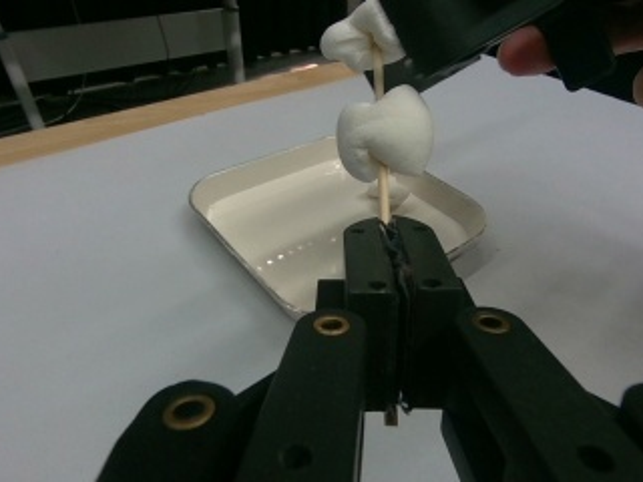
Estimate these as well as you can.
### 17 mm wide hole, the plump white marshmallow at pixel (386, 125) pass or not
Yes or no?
no

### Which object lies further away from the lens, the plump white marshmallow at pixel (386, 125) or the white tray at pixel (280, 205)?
the white tray

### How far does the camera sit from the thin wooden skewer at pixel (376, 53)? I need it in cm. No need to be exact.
16 cm

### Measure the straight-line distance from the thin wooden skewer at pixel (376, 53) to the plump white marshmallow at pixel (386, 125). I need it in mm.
27 mm

